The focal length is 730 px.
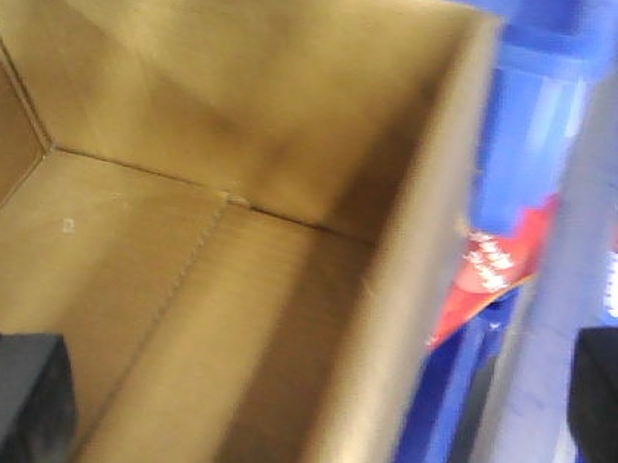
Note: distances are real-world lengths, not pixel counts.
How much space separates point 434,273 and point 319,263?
18.2 cm

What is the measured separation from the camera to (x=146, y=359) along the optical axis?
42.2 centimetres

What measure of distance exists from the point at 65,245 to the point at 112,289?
4.8 centimetres

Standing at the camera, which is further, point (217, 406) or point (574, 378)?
point (217, 406)

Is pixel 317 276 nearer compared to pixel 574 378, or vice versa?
pixel 574 378

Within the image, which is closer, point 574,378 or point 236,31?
point 574,378

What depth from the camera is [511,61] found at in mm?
347

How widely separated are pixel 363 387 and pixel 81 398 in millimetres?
247

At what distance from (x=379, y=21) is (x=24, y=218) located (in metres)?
0.276

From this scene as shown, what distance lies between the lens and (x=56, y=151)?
1.685ft

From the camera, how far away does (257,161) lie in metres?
0.447

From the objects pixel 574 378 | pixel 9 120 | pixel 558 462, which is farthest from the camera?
pixel 9 120

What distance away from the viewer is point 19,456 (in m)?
0.094

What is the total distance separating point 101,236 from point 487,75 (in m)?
0.274

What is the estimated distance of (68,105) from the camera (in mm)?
474

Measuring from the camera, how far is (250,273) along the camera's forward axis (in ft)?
1.487

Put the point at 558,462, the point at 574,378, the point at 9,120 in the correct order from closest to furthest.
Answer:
1. the point at 574,378
2. the point at 558,462
3. the point at 9,120

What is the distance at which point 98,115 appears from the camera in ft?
1.553

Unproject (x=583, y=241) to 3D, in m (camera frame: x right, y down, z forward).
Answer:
(0.158, 0.005, 0.423)

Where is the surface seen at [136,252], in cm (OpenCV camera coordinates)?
(-10.8, 1.3, 46.4)

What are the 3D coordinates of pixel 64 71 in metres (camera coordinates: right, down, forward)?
(-0.152, -0.099, 0.450)

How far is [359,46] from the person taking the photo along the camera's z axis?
35.3 cm

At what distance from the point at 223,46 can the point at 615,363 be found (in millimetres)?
321
